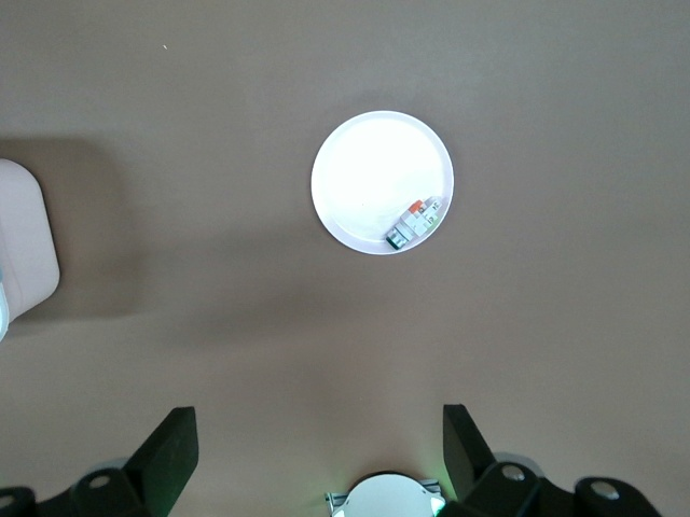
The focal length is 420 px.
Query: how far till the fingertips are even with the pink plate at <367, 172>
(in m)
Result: 0.405 metres
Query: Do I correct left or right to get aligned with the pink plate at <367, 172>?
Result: right
